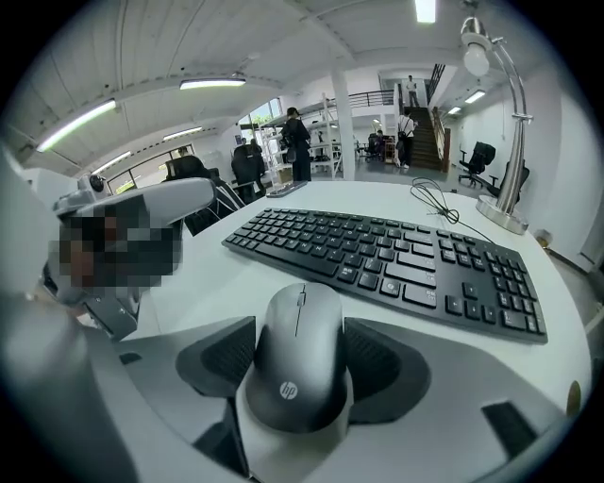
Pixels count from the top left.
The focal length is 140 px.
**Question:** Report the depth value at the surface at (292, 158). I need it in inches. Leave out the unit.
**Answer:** 93.0

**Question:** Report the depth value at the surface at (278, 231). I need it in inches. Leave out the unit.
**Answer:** 8.5

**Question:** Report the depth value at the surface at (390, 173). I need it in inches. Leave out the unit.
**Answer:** 109.6

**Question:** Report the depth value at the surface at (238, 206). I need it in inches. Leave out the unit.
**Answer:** 42.9

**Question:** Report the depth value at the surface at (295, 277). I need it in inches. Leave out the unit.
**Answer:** 6.3

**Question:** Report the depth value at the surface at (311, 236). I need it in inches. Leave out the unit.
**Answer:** 7.3

